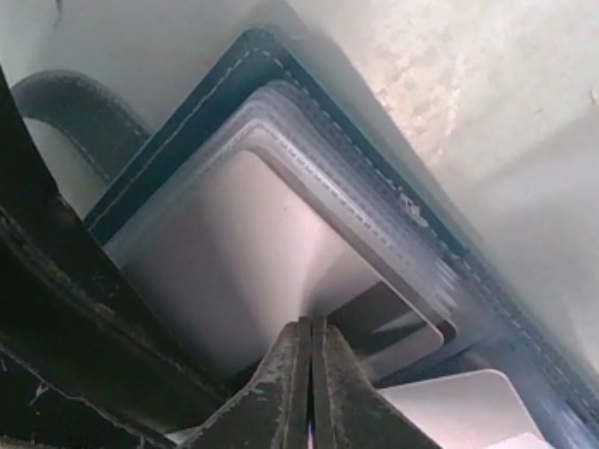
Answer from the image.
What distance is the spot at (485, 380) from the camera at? 0.139 m
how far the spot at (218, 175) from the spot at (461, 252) 0.048 m
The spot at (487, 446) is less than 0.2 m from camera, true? Yes
